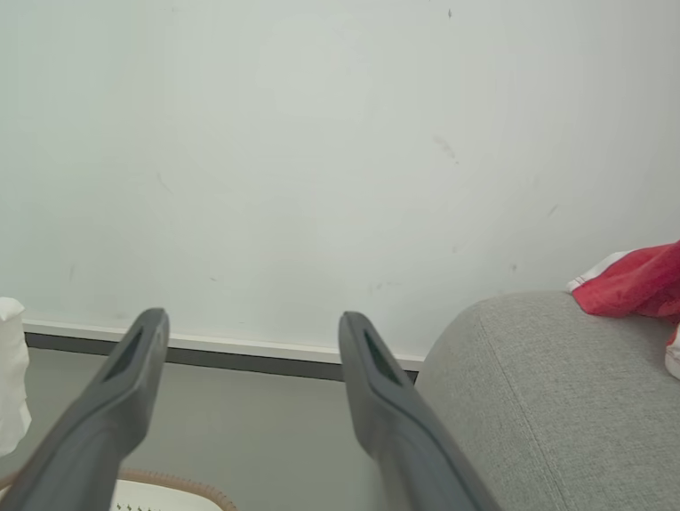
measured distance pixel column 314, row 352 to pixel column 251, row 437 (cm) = 19
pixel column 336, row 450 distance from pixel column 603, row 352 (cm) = 44
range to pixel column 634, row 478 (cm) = 27
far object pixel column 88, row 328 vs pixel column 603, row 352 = pixel column 88, row 328
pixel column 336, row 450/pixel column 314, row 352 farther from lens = pixel column 314, row 352
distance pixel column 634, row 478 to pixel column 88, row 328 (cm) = 85
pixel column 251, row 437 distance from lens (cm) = 68
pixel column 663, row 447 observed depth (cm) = 28
